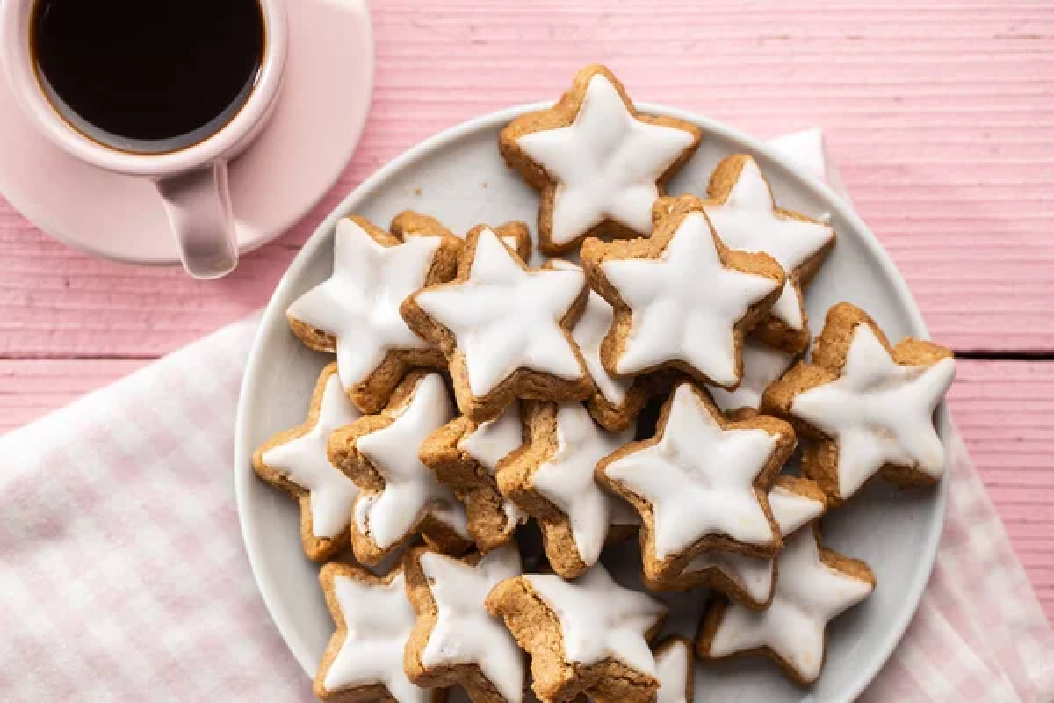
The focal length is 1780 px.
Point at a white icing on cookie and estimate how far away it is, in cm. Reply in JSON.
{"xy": [605, 164], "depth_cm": 50.9}
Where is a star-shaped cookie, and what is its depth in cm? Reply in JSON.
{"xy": [680, 297], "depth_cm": 47.1}
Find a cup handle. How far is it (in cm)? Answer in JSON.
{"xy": [201, 220], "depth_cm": 47.9}
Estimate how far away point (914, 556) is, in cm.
51.6
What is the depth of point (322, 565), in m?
0.517
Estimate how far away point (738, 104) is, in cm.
55.8
